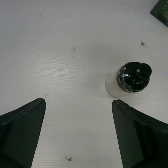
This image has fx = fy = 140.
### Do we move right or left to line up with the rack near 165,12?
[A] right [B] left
A

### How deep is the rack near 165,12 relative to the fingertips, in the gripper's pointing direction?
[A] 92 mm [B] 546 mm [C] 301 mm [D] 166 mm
C

